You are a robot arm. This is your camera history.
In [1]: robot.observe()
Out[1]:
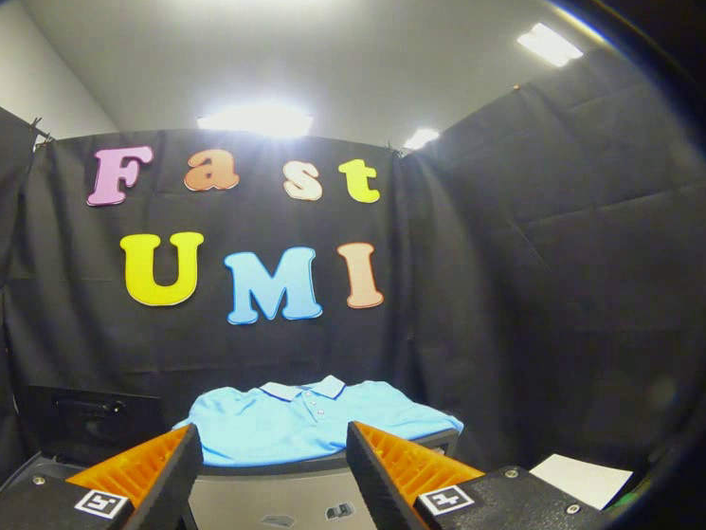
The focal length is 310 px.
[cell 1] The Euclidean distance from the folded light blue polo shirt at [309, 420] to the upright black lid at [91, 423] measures 46.0 centimetres.
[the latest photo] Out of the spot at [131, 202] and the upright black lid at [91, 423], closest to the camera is the upright black lid at [91, 423].
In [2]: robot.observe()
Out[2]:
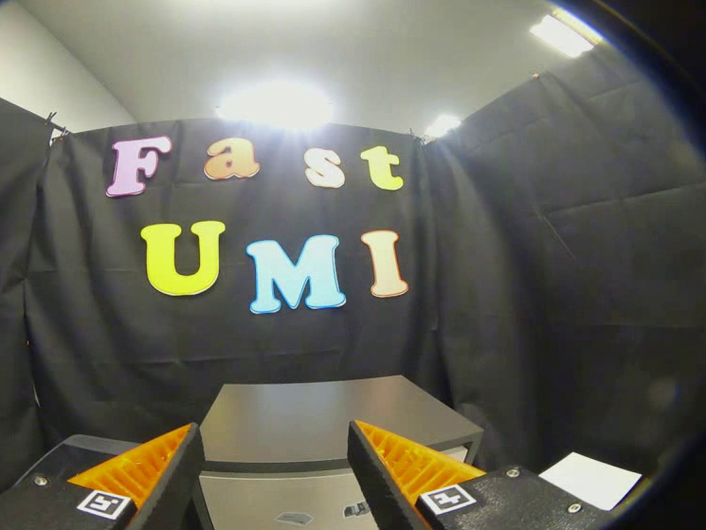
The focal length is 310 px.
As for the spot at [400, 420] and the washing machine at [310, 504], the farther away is the spot at [400, 420].
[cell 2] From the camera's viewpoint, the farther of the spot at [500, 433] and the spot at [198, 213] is the spot at [198, 213].
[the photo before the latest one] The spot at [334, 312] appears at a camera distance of 118.1 centimetres.
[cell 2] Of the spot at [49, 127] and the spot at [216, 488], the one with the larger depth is the spot at [49, 127].
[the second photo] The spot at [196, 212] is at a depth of 107.4 centimetres.
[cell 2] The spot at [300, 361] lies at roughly 106.7 centimetres from the camera.
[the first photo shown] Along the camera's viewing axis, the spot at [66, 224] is 79.6 centimetres out.
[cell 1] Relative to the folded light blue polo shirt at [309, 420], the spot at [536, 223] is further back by 45.3 centimetres.
